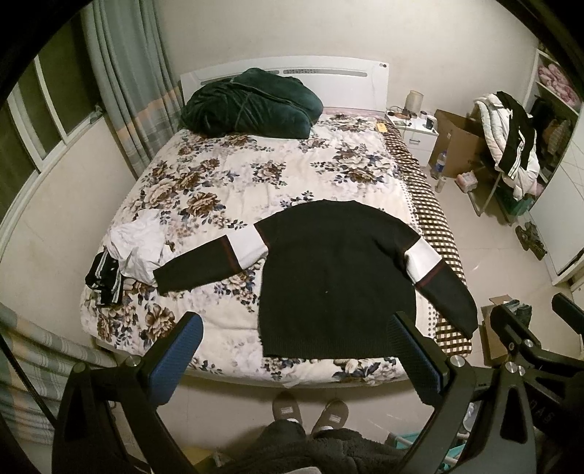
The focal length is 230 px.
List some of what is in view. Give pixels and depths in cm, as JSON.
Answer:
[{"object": "black sweater", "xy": [336, 277], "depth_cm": 70.4}, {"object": "dark green robe", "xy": [252, 104], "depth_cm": 116.3}, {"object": "crumpled white garment", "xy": [137, 248], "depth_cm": 68.6}]

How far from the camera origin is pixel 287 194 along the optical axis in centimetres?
94.2

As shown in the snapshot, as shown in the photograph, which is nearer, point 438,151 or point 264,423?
point 264,423

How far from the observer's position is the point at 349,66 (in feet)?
4.381

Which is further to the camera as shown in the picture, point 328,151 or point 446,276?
point 328,151

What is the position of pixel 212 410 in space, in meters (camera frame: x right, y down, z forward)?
(-0.408, 0.808, 0.867)

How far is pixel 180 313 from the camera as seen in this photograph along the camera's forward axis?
66.8 cm

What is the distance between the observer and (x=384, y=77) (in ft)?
4.501

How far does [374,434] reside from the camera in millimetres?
778

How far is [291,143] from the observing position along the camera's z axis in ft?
3.938

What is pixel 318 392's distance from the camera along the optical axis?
36.01 inches

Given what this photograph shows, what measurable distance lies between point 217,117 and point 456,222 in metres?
1.948

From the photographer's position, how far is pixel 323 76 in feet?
4.634

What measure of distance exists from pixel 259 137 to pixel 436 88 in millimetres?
1749

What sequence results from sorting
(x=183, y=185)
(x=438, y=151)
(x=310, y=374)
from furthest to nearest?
(x=438, y=151) > (x=183, y=185) > (x=310, y=374)

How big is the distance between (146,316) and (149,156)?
1229 mm

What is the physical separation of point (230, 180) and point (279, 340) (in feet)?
2.479

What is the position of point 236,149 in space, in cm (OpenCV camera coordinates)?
(-33.1, -57.8, 117.7)
